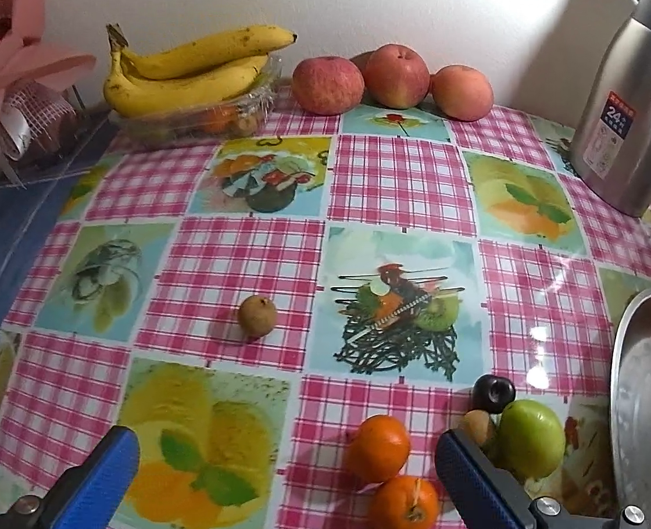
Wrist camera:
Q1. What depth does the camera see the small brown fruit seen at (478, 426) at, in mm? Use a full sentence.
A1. Along the camera's viewing axis, the small brown fruit seen at (478, 426) is 169 mm out.

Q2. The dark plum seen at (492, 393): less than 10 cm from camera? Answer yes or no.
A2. No

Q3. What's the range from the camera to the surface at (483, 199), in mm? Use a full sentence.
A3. The camera is separated from the surface at (483, 199) by 295 mm.

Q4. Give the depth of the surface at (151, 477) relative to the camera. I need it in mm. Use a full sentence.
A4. In camera coordinates, the surface at (151, 477) has a depth of 171 mm.

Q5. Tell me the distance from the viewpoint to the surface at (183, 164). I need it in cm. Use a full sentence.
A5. The surface at (183, 164) sits 33.9 cm from the camera.

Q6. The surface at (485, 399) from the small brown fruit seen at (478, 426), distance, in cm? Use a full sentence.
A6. The 3D distance between the surface at (485, 399) and the small brown fruit seen at (478, 426) comes to 1.8 cm.

